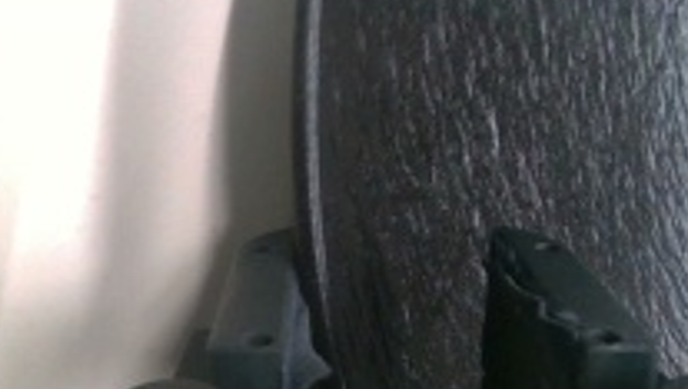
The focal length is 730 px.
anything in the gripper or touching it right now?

Possibly the black textured object; contact isn't clear

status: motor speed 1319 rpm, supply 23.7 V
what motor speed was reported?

1319 rpm

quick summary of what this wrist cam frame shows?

A close-up of two dark gripper fingers in front of a black, grainy textured surface with a raised edge, with a pale out-of-focus surface on the left.

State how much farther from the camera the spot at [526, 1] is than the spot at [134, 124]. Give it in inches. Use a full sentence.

How much farther the spot at [526, 1] is than the spot at [134, 124] from the camera: 2.6 in.

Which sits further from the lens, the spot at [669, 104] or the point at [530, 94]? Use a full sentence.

Between the spot at [669, 104] and the point at [530, 94], the one that lies farther from the camera is the spot at [669, 104].

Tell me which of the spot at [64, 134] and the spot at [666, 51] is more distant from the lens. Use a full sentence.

Of the spot at [64, 134] and the spot at [666, 51], the one farther from the camera is the spot at [666, 51].

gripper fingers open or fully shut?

Open

